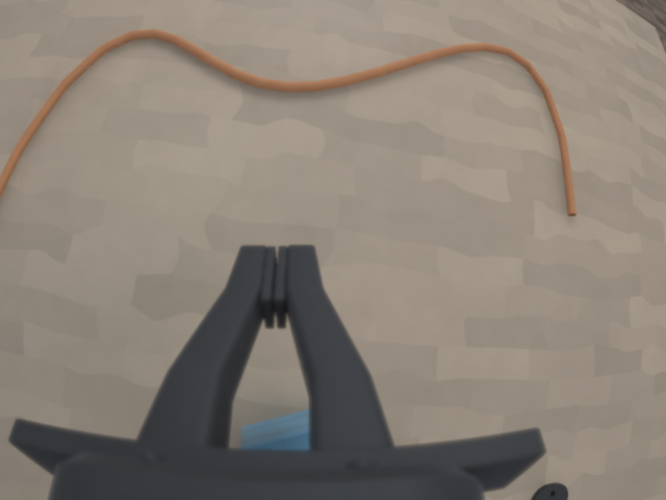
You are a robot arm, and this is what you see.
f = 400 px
Could you estimate how far point column 564, row 191 is from the camera (cm)?
Answer: 21.4 cm
How far does point column 317, row 39 lie from the point of view of this shot (cm)?
Answer: 20.1 cm
Based on this photo, what's the distance between point column 156, row 205 and point column 317, row 39 (cm)?
Answer: 12.4 cm
Please identify which of point column 625, row 238 and point column 156, row 205 is nearest the camera.
Answer: point column 156, row 205
What's the distance from my viewpoint to point column 119, row 223 (cm)?
Answer: 16.2 cm
How far away from the viewer does point column 242, row 45 sit (cm)?
Answer: 19.2 cm
What's the depth to point column 49, row 156 (cm)?
Answer: 16.1 cm
